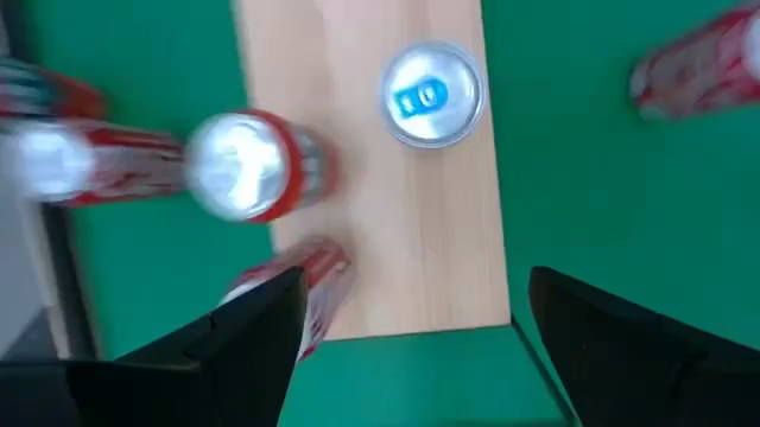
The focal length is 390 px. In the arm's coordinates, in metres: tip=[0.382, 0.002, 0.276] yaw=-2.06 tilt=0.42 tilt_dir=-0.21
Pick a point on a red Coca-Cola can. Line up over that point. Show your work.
Red Coca-Cola can: pixel (697, 76)
Spot straight below the gripper: (428, 252)
Offset right in the image ≈ 0.186 m
Offset up in the image ≈ 0.123 m
Image right, in the arm's axes = (cos(yaw), sin(yaw)) = (cos(-2.06), sin(-2.06)) = (-0.470, -0.883)
Image up, in the arm's axes = (-sin(yaw), cos(yaw)) = (0.883, -0.470)
Move = offset right × image right + offset up × image up = 0.186 × (-0.470, -0.883) + 0.123 × (0.883, -0.470) = (0.021, -0.222) m
Goal = tip + move = (0.382, 0.002) + (0.021, -0.222) = (0.403, -0.220) m
Distance to move = √(0.021² + (-0.222)²) = 0.223 m
Lined up before the move (within 0.02 m)? 0.223 ≥ 0.02, so no
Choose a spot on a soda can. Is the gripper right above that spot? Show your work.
Soda can: pixel (263, 165)
Spot straight below the gripper: (428, 252)
Offset right in the image ≈ -0.085 m
Offset up in the image ≈ 0.051 m
Image right, in the arm's axes = (cos(yaw), sin(yaw)) = (cos(-2.06), sin(-2.06)) = (-0.470, -0.883)
Image up, in the arm's axes = (-sin(yaw), cos(yaw)) = (0.883, -0.470)
Move = offset right × image right + offset up × image up = -0.085 × (-0.470, -0.883) + 0.051 × (0.883, -0.470) = (0.085, 0.051) m
Goal = tip + move = (0.382, 0.002) + (0.085, 0.051) = (0.467, 0.053) m
Distance to move = √(0.085² + 0.051²) = 0.099 m
Lined up (within 0.02 m)? 0.099 ≥ 0.02, so no
